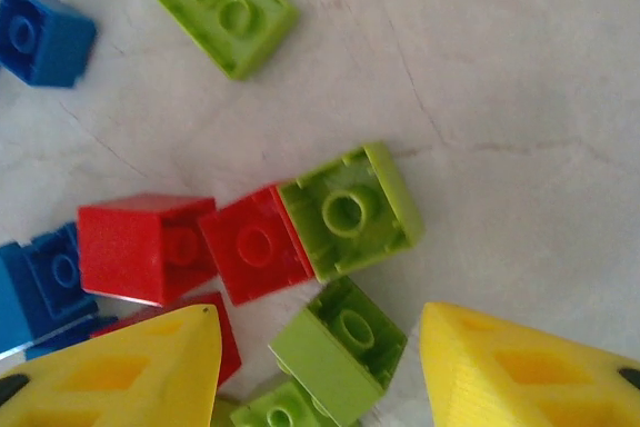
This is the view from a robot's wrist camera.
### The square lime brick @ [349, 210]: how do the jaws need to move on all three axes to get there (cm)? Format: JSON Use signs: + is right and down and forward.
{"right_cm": 1.0, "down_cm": -0.2, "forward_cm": 4.2}

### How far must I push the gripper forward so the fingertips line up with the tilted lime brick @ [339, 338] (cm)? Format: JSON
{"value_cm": 2.5}

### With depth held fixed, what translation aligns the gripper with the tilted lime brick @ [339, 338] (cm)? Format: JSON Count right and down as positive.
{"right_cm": 0.7, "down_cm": 3.2}

